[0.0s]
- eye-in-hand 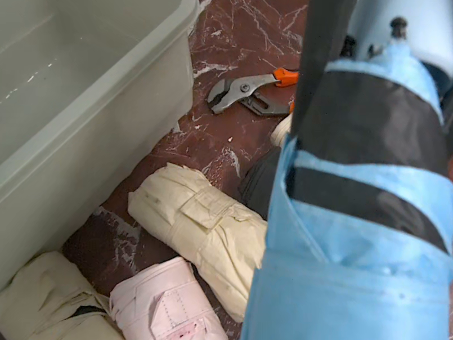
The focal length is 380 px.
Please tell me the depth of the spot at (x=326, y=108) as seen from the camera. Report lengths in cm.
Estimated at 7.7 centimeters.
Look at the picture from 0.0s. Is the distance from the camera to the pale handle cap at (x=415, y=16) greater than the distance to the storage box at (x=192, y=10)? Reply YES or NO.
NO
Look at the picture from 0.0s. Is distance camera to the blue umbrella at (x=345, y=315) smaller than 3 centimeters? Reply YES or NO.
NO
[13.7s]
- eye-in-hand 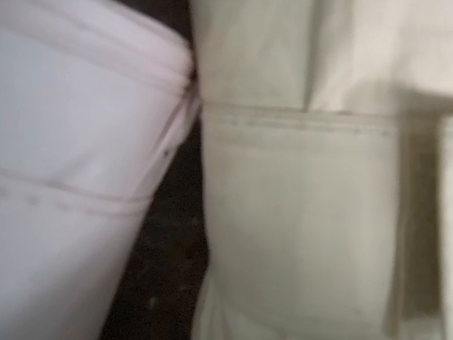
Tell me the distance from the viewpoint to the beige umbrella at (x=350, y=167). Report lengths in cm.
It's roughly 5.1 centimeters from the lens.
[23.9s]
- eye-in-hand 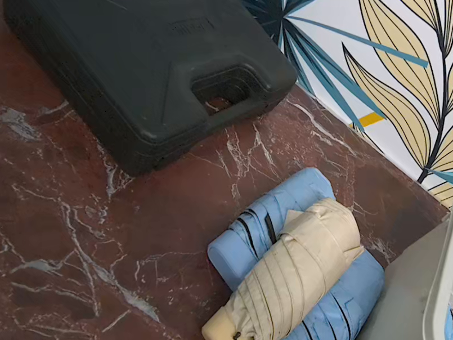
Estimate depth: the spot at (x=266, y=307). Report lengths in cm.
31.5 centimeters, roughly.
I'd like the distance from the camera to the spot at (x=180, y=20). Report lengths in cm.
Estimated at 41.7 centimeters.
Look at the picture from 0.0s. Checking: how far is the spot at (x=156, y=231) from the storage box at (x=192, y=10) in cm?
About 18.2 centimeters apart.
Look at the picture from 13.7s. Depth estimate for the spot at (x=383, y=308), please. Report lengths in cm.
It's 5.2 centimeters away.
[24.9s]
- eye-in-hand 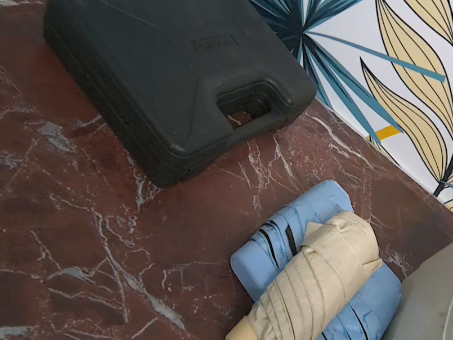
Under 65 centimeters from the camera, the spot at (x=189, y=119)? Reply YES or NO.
YES
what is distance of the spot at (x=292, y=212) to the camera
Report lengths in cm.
Somewhere near 39.1 centimeters.
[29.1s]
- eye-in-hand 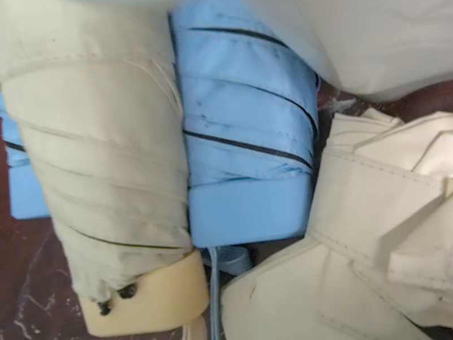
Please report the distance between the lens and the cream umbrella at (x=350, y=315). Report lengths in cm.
Its depth is about 11.3 centimeters.
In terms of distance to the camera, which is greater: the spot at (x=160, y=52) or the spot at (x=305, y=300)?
Looks like the spot at (x=160, y=52).
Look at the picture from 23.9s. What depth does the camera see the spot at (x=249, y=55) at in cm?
Around 44.0 centimeters.
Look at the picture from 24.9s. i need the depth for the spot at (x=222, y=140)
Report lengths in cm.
That's 37.3 centimeters.
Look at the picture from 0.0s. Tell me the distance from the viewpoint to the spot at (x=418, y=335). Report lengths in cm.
The camera is 6.3 centimeters from the spot at (x=418, y=335).
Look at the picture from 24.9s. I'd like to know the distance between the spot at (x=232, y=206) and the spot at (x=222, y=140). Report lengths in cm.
7.4 centimeters
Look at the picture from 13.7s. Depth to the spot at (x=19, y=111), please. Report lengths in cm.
It's 5.4 centimeters away.
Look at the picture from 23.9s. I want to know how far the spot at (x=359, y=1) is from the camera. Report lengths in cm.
Depth: 49.0 centimeters.
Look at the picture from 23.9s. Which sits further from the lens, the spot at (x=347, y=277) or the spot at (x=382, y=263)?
The spot at (x=382, y=263) is more distant.
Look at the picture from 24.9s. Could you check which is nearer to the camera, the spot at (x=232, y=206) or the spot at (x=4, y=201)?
It looks like the spot at (x=4, y=201) is nearer.
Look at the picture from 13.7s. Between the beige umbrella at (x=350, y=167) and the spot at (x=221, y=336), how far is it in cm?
My estimate is 3.5 centimeters.
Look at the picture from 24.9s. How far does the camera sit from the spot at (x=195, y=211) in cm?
39.2 centimeters or so.
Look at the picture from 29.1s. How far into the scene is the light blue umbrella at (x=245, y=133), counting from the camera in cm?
About 15.1 centimeters.
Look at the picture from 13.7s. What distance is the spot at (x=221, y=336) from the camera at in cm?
That's 6.7 centimeters.
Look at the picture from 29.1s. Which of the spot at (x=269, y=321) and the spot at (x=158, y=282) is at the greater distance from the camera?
Looks like the spot at (x=158, y=282).
